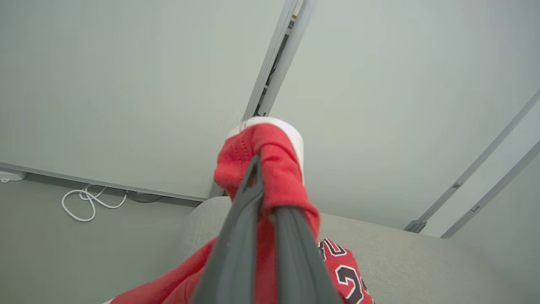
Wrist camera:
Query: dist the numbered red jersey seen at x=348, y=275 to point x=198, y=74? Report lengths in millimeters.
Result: approx 575 mm
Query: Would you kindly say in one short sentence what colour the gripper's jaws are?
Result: The gripper's jaws are grey.
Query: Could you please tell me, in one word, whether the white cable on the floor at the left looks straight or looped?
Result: Looped
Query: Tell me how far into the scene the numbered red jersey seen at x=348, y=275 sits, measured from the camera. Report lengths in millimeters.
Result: The depth is 267 mm.
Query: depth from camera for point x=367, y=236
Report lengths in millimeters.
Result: Looks like 574 mm.
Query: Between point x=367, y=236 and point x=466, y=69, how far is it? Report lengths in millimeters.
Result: Close to 663 mm.
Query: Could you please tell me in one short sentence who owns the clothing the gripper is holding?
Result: I'm sorry, but I can't tell who owns it from the photo.
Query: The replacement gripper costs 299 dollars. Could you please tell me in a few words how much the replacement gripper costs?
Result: 299 dollars
